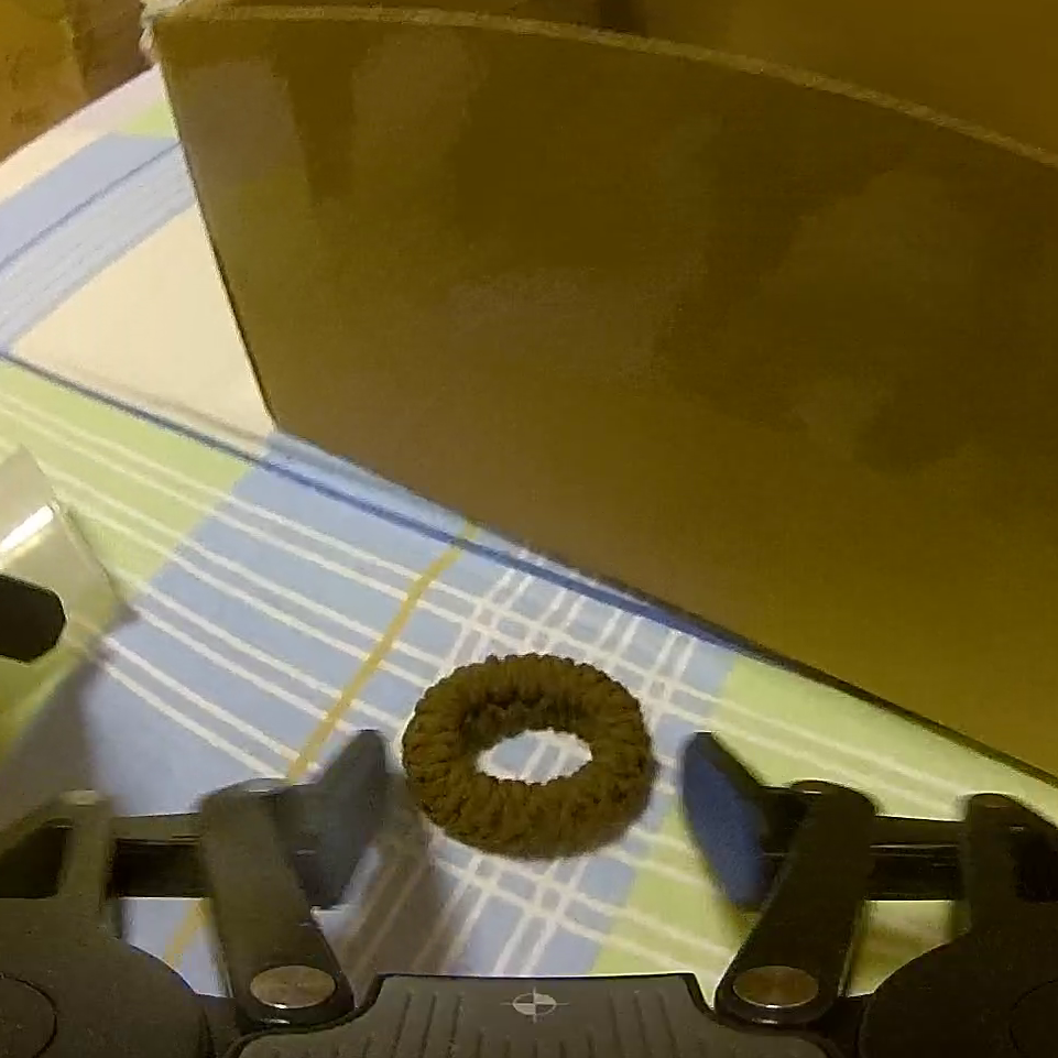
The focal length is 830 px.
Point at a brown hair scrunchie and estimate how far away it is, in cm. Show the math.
Position in the image: (501, 697)
Opposite edges: (403, 756), (653, 756)
Apparent span = 653 - 403 = 250 px
Physical span ~ 5.0 cm
Distance = focal length * physical span / apparent span = 830 * 5.0 / 250 = 16.6 cm
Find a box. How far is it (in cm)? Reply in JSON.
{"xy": [905, 309], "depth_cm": 10.2}
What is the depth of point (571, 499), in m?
0.179
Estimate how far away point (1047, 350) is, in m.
0.093
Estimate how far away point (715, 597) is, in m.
0.176
